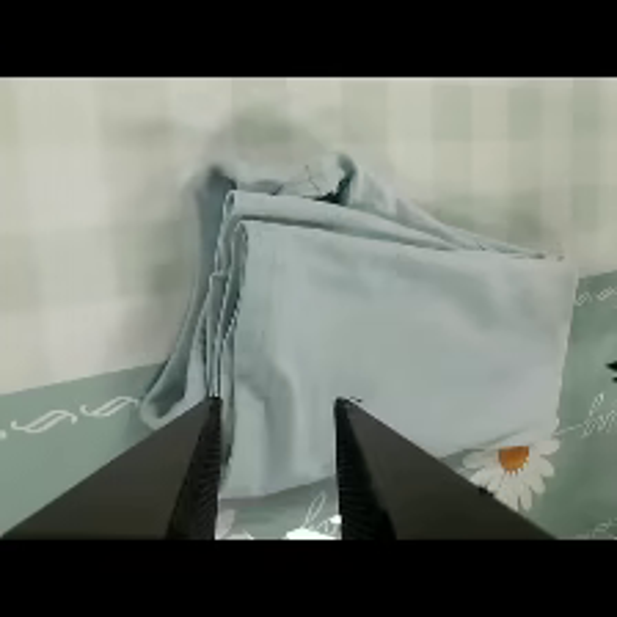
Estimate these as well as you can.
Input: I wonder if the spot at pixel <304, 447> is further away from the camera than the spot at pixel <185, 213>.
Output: yes
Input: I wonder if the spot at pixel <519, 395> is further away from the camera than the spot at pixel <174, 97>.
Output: yes
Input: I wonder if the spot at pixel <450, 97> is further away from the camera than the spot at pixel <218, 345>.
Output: yes
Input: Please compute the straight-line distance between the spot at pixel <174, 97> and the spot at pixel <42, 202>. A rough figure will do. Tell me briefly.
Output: Somewhere around 91 millimetres.
